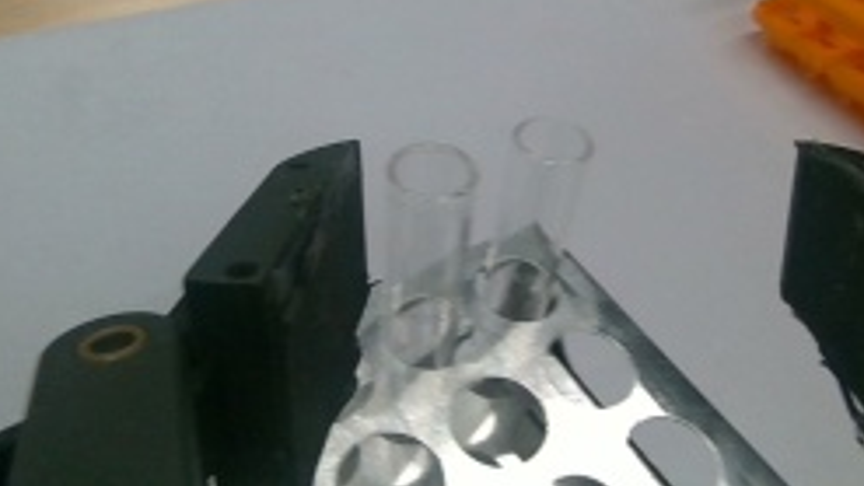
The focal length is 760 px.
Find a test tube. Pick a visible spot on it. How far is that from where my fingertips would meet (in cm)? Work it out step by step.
Where the fingertips would meet: pixel (567, 198), depth ≈ 11.2 cm
Test tube: pixel (547, 159), depth ≈ 14.0 cm
Forward = object depth - fingertip depth = 14.0 - 11.2 = 2.8 cm
Right of the fingertips ≈ -0.1 cm
Down from the fingertips ≈ -0.7 cm
Straight-line distance = √(forward² + right² + down²) = √(2.8² + (-0.1)² + (-0.7)²) = 2.9 cm
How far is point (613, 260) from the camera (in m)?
0.277
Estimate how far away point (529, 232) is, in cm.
15.2
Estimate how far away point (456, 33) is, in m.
0.363
